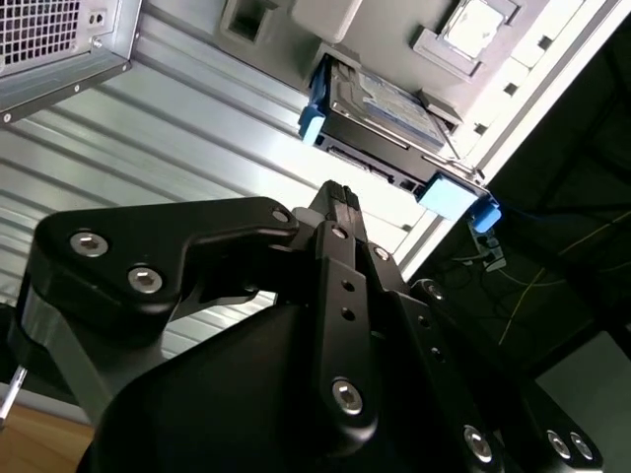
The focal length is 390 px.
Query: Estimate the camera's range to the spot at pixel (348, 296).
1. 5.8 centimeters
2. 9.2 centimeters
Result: 2.
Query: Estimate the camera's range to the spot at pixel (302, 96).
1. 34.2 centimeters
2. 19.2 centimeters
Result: 1.
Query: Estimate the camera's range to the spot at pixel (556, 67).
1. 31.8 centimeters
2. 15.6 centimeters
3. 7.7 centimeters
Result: 1.
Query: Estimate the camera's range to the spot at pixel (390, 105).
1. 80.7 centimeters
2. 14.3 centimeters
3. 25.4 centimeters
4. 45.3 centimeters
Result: 3.
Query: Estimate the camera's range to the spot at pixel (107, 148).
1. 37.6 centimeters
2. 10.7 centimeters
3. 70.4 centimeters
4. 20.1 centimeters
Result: 1.
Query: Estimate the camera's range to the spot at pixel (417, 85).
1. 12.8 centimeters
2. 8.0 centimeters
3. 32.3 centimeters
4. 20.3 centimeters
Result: 3.
